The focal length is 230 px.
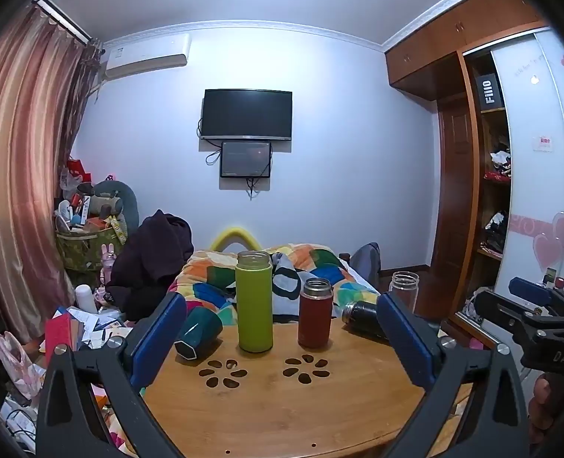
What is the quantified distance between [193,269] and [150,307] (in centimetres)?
26.0

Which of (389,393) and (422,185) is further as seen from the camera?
(422,185)

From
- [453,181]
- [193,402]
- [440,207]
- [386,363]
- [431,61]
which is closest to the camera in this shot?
[193,402]

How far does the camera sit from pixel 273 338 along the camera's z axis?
0.42m

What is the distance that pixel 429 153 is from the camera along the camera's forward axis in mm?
2149

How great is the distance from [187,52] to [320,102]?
1.33m

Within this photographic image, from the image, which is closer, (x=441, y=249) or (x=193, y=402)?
(x=193, y=402)

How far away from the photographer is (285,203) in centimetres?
197.8

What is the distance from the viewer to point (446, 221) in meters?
2.08

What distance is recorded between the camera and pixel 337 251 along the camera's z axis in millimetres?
2152

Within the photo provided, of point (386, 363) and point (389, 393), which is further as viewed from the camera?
point (386, 363)

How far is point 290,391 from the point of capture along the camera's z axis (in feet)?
0.91

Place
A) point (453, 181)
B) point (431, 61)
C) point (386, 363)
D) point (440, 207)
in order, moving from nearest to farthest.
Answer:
point (386, 363) → point (431, 61) → point (453, 181) → point (440, 207)

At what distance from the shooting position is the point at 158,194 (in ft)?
5.77

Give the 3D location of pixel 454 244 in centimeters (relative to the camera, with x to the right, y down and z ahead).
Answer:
(186.8, 16.5, 195.4)

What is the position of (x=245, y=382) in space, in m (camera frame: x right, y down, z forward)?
(-0.057, 0.238, 0.293)

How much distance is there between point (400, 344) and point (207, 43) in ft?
7.97

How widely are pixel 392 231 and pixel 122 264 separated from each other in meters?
2.35

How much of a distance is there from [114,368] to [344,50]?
8.609 feet

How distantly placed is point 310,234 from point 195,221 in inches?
40.51

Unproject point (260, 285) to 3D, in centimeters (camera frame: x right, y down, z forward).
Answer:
(-3.5, 9.2, 36.6)

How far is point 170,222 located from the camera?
3.635 ft

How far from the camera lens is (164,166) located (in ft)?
5.66
